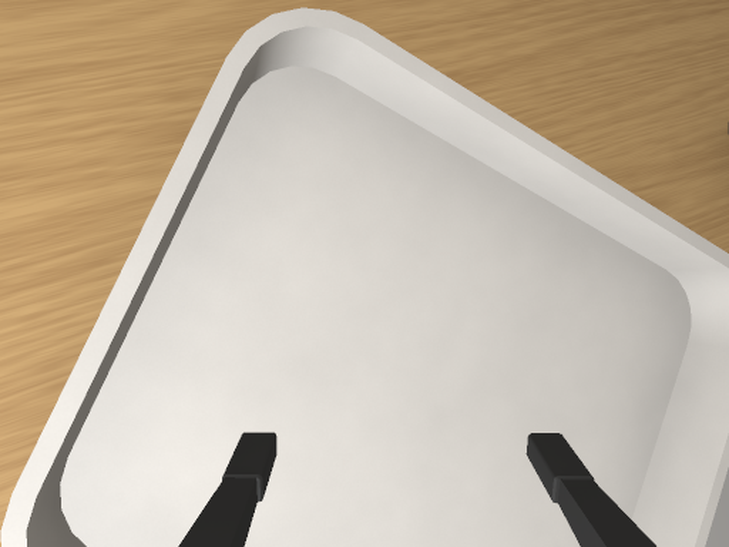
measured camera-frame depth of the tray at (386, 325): 22.3 centimetres
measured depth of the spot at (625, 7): 27.1 centimetres
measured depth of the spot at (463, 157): 23.6 centimetres
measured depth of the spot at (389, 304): 22.4 centimetres
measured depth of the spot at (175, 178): 16.3 centimetres
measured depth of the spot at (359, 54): 19.2 centimetres
